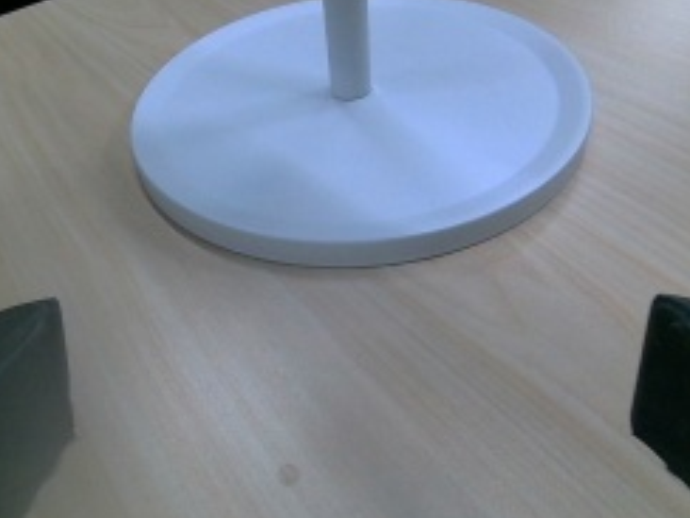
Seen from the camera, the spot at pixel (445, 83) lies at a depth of 290 millimetres.
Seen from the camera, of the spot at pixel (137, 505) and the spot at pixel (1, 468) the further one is the spot at pixel (137, 505).
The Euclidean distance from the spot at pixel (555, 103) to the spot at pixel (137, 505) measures 225 millimetres.
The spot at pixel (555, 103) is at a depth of 270 millimetres.
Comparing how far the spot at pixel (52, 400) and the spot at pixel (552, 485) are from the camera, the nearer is the spot at pixel (52, 400).
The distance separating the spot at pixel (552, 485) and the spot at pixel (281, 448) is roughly 75 millimetres.
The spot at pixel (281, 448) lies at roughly 176 millimetres from the camera.
